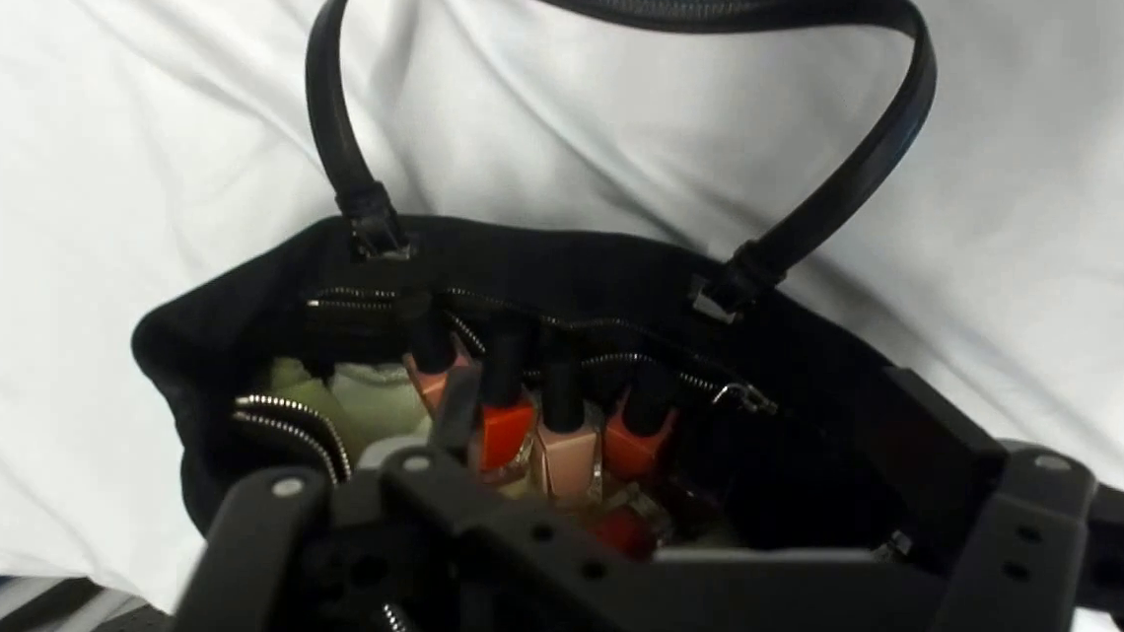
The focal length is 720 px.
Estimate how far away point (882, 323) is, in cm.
32.0
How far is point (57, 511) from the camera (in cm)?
44.0
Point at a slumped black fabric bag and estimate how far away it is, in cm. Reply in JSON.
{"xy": [787, 382], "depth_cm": 27.9}
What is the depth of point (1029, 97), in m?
0.285
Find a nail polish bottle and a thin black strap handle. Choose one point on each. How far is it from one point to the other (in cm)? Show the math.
Nail polish bottle: pixel (638, 431), depth ≈ 30.7 cm
Thin black strap handle: pixel (843, 4), depth ≈ 28.6 cm
Difference across the image ≈ 19.0 cm
Depth difference = 30.7 - 28.6 = 2.1 cm
Straight-line distance = sqrt(difference across the image^2 + depth difference^2) = sqrt(19.0^2 + 2.1^2) = 19.1 cm
